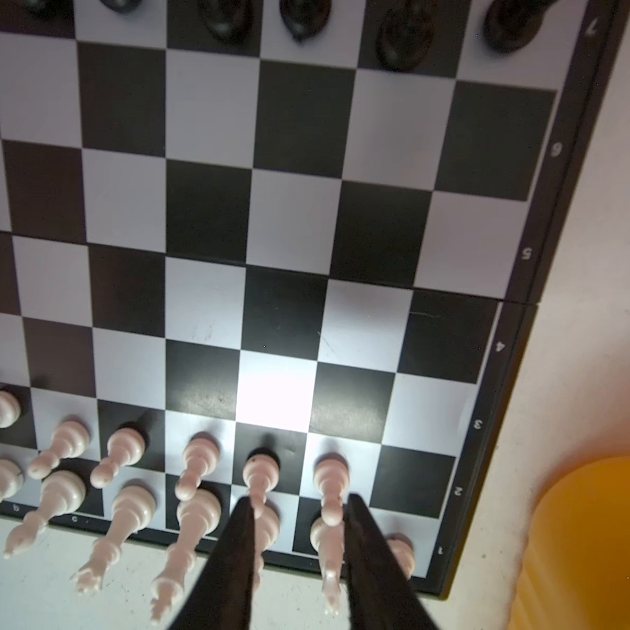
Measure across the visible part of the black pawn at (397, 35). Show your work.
Real size: about 1.7 cm
Edges: (377, 35), (433, 35)
Size in the image = 433 - 377 = 56 px
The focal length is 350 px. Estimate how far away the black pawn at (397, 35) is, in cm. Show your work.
Depth = focal length * real size / size in the image = 350 * 1.7 / 56 = 10.6 cm
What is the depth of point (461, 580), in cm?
18.6
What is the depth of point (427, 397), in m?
0.142
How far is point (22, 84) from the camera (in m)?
0.125
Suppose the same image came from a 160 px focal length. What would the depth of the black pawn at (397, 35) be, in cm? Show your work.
Depth = focal length * real size / size in the image = 160 * 1.7 / 56 = 4.9 cm
